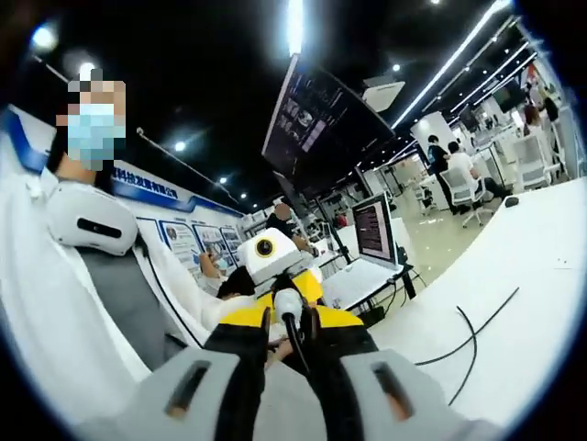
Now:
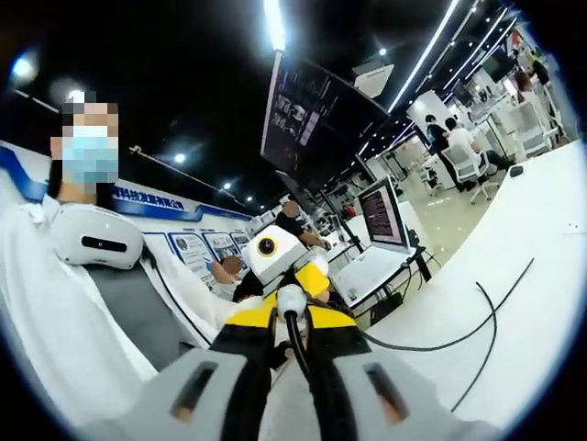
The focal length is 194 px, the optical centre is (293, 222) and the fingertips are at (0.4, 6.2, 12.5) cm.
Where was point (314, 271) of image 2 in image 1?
[311, 278]
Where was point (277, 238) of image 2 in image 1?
[276, 241]
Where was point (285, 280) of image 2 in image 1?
[280, 283]
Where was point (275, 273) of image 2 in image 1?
[269, 274]
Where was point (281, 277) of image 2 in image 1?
[274, 279]
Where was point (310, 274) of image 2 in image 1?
[308, 281]
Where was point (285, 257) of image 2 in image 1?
[281, 261]
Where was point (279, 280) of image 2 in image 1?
[272, 282]
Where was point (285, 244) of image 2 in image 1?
[283, 248]
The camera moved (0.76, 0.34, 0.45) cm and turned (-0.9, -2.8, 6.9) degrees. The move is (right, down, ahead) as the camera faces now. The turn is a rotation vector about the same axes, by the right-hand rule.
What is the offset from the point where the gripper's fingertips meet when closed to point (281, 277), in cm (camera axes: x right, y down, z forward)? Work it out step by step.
Same point in image 1: (274, 279)
Lens distortion: small
Corrected for the turn = (274, 279) rotated by (0.9, 2.8, -6.9) degrees = (290, 277)
Parallax in x = 290 - 281 = 9 px, too small to triangulate
Estimated depth: about 24.8 cm
Right of the camera: about -1.6 cm
Down from the camera: about 7.2 cm
Offset = (right, down, depth) - fingertips = (-1.6, 7.2, 24.8) - (0.4, 6.2, 12.5) = (-2.0, 1.0, 12.3) cm
If I closed now, would that point be between the fingertips? no
